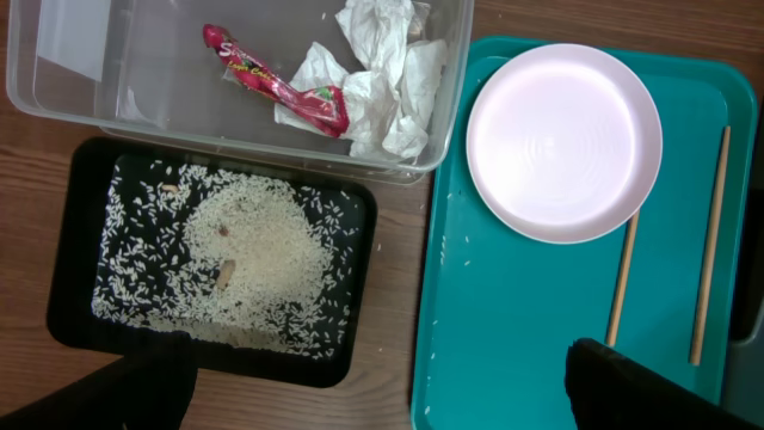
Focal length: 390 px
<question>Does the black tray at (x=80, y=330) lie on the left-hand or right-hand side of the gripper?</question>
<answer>Left, that's it.</answer>
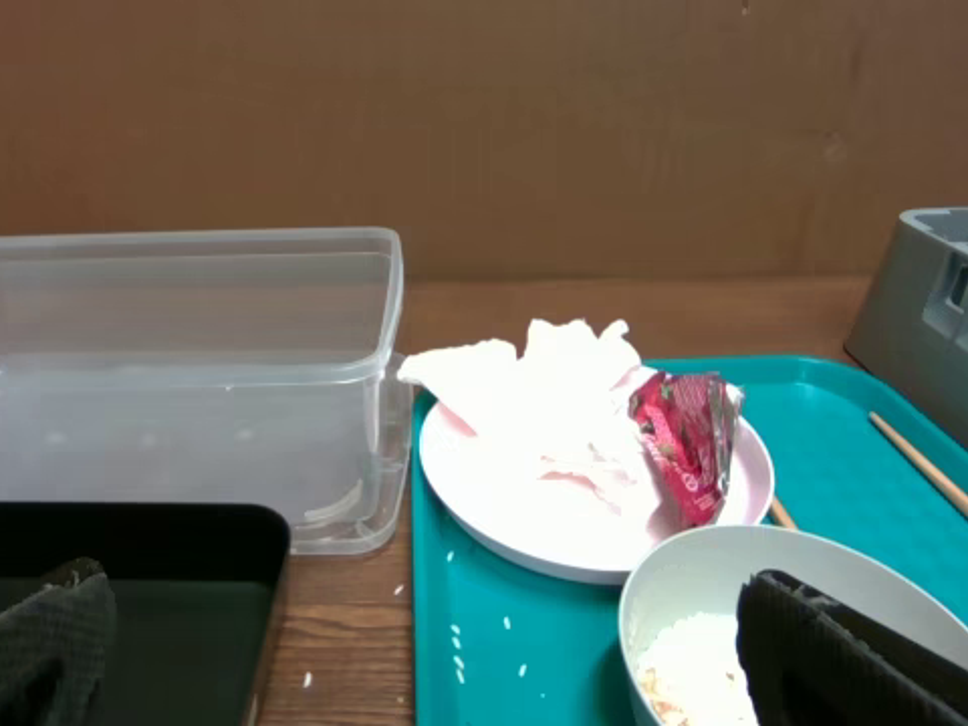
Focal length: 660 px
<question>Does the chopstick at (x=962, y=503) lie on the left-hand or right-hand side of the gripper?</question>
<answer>Right, that's it.</answer>
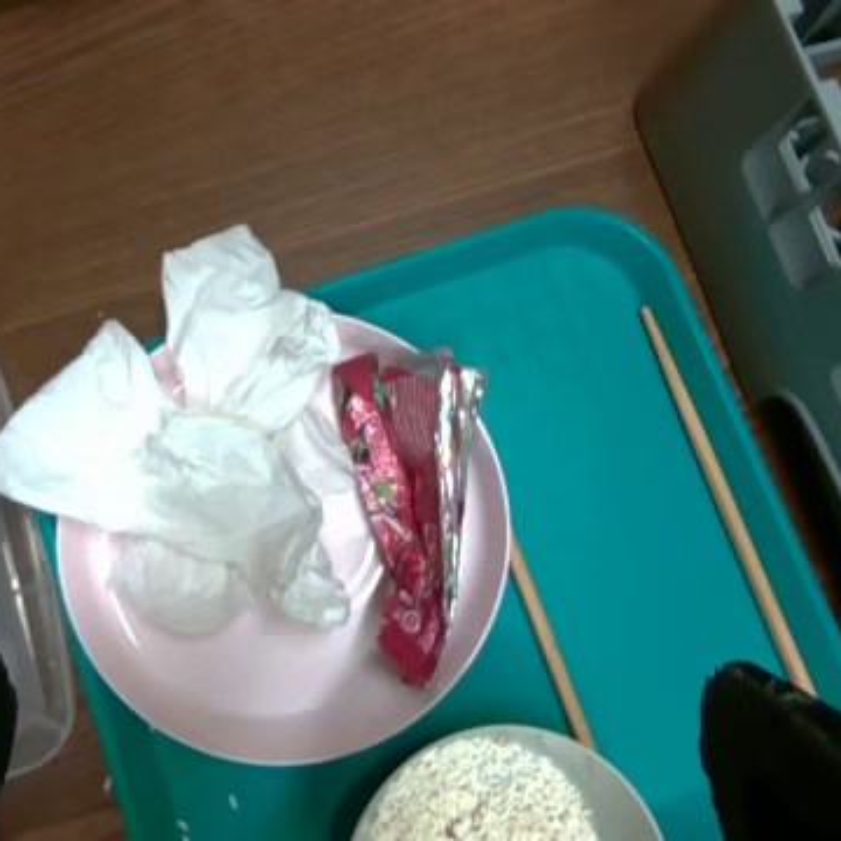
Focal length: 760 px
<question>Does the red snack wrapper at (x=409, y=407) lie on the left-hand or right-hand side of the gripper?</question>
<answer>Right, that's it.</answer>
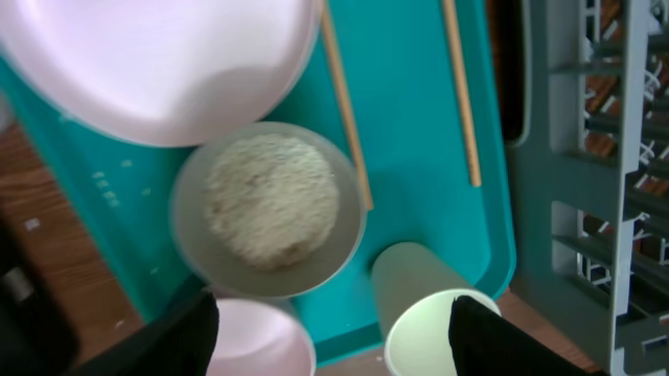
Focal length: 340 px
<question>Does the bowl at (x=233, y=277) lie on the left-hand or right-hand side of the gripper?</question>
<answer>Left, that's it.</answer>
